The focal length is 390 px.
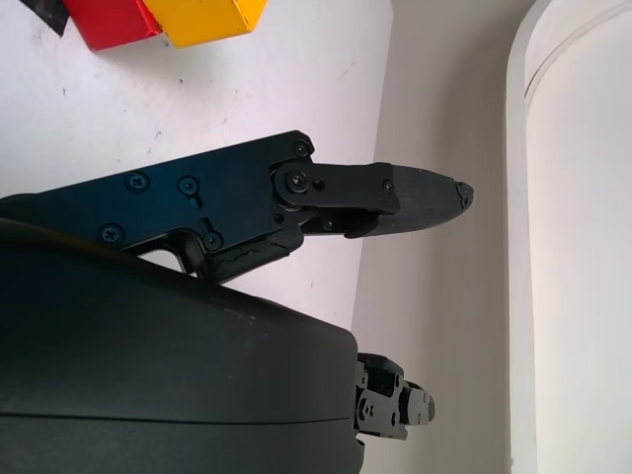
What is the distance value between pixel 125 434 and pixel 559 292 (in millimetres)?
672

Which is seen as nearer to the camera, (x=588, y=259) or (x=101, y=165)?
(x=101, y=165)

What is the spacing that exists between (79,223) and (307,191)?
46 millimetres

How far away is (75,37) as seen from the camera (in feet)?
0.690

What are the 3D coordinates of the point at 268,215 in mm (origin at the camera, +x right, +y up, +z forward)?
(-13, 5, 87)

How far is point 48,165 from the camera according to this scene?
0.653ft

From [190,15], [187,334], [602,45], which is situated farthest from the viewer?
[602,45]

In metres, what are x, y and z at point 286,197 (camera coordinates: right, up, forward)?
(-0.008, 0.009, 0.088)

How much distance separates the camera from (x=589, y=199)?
0.627 meters

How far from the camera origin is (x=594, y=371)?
544mm

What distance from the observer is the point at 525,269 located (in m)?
0.551

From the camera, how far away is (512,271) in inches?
21.89

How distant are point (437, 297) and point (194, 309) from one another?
2.057ft

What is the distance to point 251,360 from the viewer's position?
0.070m

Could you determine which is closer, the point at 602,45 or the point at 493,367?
the point at 493,367

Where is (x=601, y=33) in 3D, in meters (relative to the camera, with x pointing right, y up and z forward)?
(0.522, 0.386, 0.724)

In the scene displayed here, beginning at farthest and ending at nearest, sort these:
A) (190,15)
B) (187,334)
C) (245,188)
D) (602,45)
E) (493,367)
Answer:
(602,45) → (493,367) → (190,15) → (245,188) → (187,334)

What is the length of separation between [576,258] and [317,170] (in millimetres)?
649

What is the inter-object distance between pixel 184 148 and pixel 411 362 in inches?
19.29

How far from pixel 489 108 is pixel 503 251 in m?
0.297

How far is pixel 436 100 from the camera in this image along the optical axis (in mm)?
795

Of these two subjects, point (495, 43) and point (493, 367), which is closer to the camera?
point (493, 367)

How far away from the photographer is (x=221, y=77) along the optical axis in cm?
32.1
